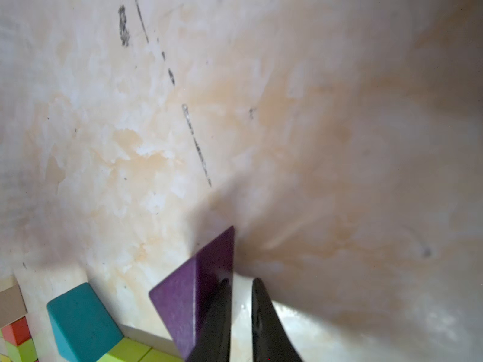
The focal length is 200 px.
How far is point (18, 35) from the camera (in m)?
0.18
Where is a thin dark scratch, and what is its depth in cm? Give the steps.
Position in the image: (184, 106)
Endpoints: (183, 104), (210, 187)
Size in pixels = √((210 − 183)² + (187 − 104)²) = 87 px
Actual size ≈ 4.3 cm
Distance from the camera = focal length × actual size ÷ size in pixels = 200 × 4.3 ÷ 87 = 9.9 cm
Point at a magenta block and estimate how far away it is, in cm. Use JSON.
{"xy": [182, 297], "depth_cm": 8.3}
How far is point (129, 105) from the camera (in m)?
0.13
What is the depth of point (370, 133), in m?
0.07
